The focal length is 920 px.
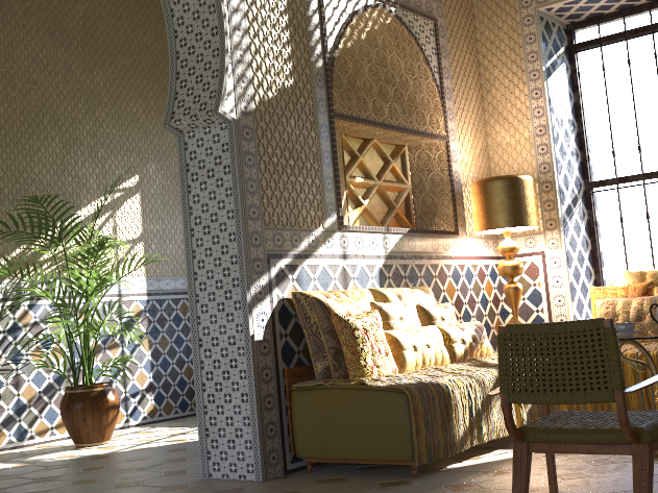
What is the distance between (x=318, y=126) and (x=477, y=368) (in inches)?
109

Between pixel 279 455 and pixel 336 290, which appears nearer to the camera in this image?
pixel 279 455

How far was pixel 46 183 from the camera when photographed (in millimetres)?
12507

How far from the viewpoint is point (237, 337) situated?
7.94 metres

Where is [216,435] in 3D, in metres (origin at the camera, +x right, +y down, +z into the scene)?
(-0.99, 1.65, 8.06)

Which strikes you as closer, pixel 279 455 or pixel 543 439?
pixel 543 439

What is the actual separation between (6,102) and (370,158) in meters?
5.18

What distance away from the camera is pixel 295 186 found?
8.65 meters

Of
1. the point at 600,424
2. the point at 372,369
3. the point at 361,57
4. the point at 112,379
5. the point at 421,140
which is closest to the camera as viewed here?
the point at 600,424

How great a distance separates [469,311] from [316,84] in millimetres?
3608

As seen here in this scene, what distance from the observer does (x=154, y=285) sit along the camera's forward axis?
13926 millimetres

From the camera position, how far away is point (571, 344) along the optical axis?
4.73 m

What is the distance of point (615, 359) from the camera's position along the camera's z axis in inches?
182

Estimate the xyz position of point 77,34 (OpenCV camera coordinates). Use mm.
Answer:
(-3661, -3085, 13256)

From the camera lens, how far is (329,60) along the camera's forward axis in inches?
366

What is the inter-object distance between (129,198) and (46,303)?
2.23m

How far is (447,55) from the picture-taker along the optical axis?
11.5 metres

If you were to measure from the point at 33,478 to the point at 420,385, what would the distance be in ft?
13.3

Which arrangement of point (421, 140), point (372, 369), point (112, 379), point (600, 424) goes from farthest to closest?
point (112, 379) → point (421, 140) → point (372, 369) → point (600, 424)

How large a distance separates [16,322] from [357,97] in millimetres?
5512

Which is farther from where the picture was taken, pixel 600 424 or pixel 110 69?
pixel 110 69

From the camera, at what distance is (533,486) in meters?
6.75

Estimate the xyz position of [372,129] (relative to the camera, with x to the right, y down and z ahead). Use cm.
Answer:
(47, -127, 1005)
